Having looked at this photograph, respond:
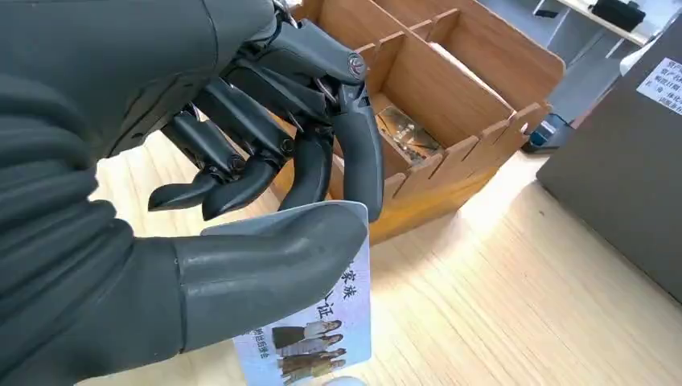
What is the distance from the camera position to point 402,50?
10.32 inches

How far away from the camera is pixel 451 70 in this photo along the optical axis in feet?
0.780

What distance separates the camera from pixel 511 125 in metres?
0.215

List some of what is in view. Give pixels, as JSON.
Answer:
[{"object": "card", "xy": [322, 338]}]

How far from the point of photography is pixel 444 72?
0.797ft
